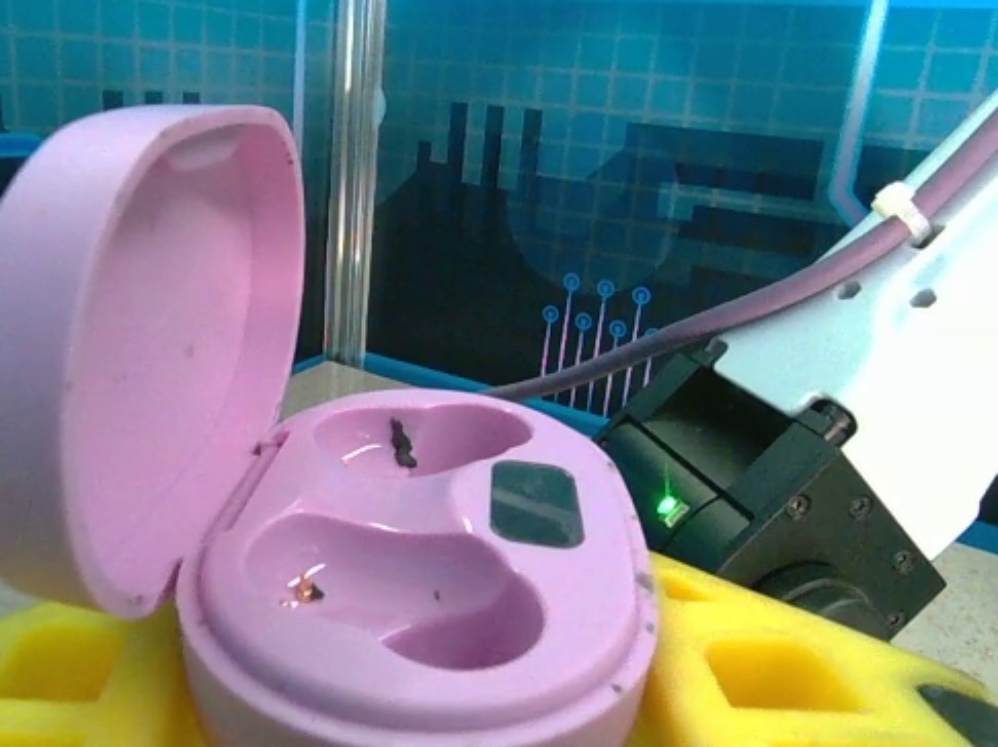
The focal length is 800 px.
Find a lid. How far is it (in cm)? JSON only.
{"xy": [126, 339], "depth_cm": 6.9}
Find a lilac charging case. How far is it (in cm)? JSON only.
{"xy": [407, 622], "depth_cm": 6.6}
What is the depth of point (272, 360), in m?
0.10
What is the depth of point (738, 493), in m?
0.18
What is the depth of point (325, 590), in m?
0.07
